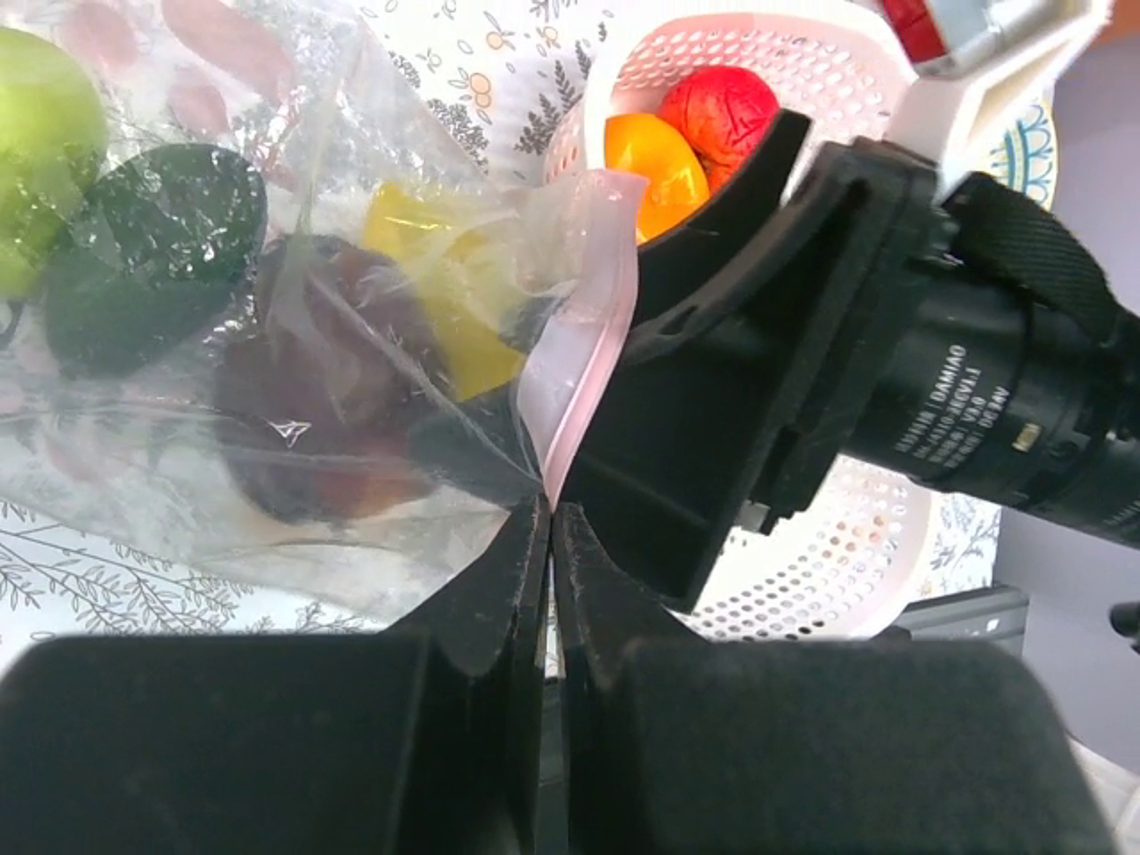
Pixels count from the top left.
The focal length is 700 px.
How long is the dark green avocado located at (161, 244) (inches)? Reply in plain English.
The real-world length of the dark green avocado located at (161, 244) comes to approximately 3.6 in.
